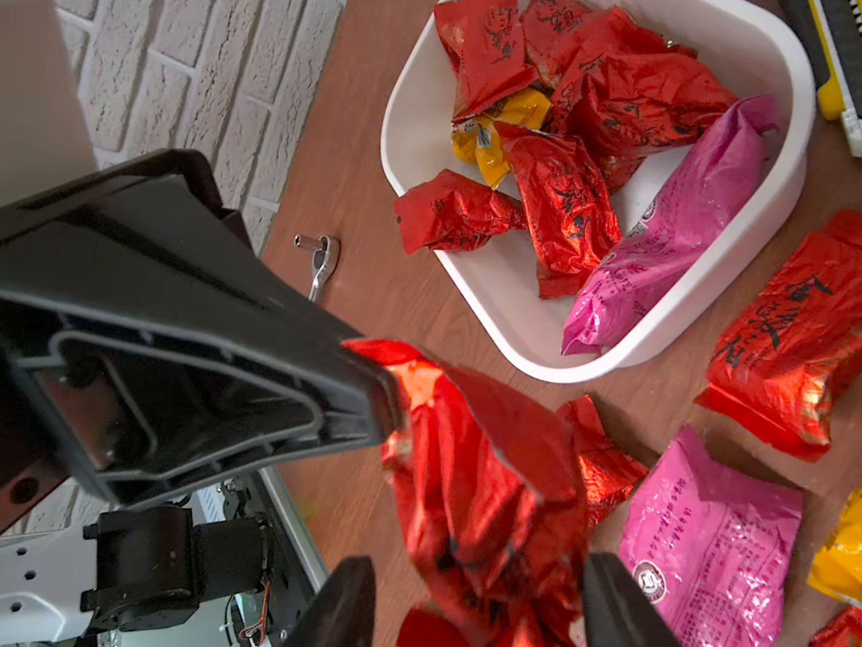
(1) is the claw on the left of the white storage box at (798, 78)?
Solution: yes
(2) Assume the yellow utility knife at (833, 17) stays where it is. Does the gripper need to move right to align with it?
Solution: yes
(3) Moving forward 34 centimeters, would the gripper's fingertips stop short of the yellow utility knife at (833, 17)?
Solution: no
